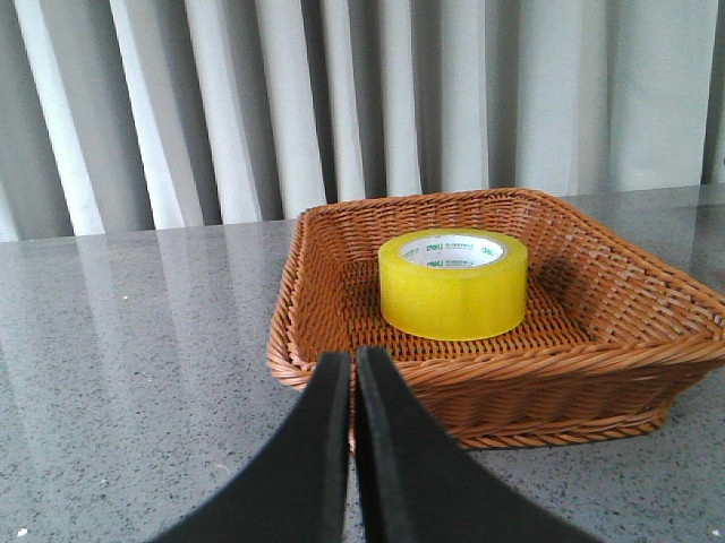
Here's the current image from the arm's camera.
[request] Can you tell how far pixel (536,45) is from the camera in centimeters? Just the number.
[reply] 72.0
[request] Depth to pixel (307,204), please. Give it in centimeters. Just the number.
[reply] 78.9
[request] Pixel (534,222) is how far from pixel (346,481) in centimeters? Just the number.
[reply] 47.0
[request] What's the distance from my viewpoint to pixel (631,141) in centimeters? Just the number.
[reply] 77.2
